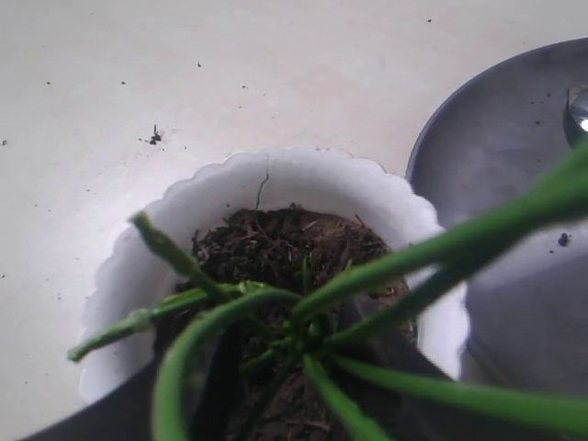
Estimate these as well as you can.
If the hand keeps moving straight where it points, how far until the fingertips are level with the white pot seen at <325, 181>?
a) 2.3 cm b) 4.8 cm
b)
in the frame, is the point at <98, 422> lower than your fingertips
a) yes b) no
a)
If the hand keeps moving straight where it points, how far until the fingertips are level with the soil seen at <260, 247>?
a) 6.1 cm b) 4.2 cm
b)
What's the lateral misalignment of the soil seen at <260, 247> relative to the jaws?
1.0 cm to the left
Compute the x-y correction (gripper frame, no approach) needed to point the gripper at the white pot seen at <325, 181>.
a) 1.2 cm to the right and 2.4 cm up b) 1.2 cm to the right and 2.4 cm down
a)
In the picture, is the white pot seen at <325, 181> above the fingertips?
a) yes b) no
a)
